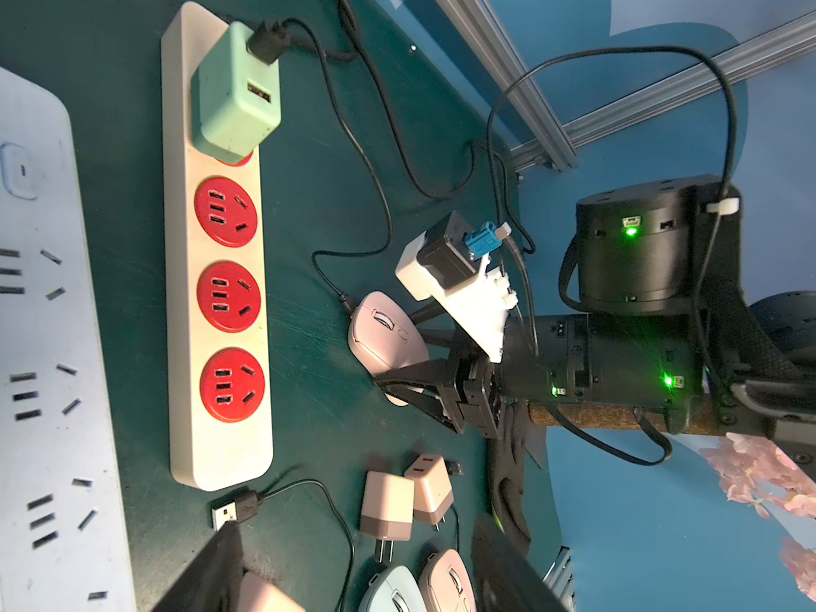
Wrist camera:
Dragging the mouse pointer from the beige power strip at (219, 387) to the mouse in this image, which way would it move, right or left?
right
Pulled directly away from the camera, would the mouse lead the way ahead of the beige power strip?
yes
If the beige power strip slid sideways at a constant speed, which way, right or left, would get it out of the photo later?
right
Pulled directly away from the camera, would the beige power strip lead the way ahead of the mouse?
no
From the camera's view, which of the two is not the rightmost: the green charger or the mouse?
the green charger
